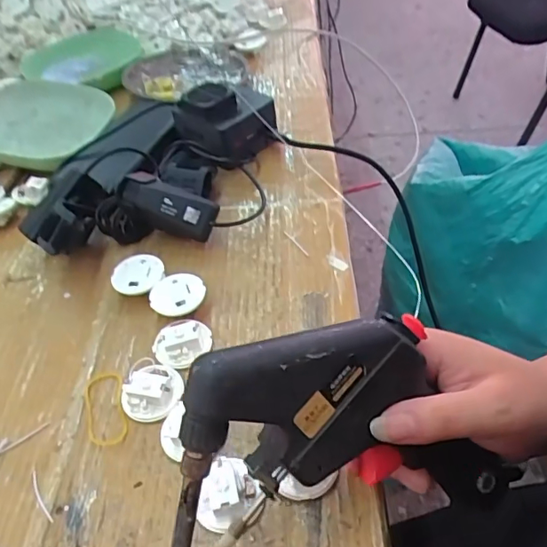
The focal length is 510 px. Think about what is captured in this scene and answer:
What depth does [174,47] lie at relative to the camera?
0.64 m

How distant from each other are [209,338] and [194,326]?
1.4 cm

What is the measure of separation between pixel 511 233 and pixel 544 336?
0.590ft

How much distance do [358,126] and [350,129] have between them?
3.5 centimetres

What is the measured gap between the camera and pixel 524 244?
0.64 metres

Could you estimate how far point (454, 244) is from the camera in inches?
27.61

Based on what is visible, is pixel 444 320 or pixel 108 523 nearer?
pixel 108 523

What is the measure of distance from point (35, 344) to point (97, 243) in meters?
0.11

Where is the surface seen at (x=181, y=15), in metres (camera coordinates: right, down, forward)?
(-0.133, -0.372, 0.742)

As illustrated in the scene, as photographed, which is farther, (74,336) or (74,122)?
(74,122)

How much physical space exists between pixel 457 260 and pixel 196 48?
0.44 m

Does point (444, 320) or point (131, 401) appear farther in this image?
point (444, 320)

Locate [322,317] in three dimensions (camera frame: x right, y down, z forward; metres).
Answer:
(0.034, 0.031, 0.360)

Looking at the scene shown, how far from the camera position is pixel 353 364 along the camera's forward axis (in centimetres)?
22.8

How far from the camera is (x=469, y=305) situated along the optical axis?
745mm

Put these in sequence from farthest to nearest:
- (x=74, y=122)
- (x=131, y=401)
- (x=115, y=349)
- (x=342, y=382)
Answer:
(x=74, y=122) → (x=115, y=349) → (x=131, y=401) → (x=342, y=382)

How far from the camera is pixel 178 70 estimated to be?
2.076 feet

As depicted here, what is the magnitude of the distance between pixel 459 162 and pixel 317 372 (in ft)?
2.46

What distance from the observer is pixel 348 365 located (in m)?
0.23

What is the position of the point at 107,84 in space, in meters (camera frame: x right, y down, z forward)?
(-0.201, -0.227, 0.620)

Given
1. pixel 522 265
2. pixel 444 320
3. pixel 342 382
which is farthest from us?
pixel 444 320

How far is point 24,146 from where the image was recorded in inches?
21.29

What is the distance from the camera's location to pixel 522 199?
62.7 centimetres
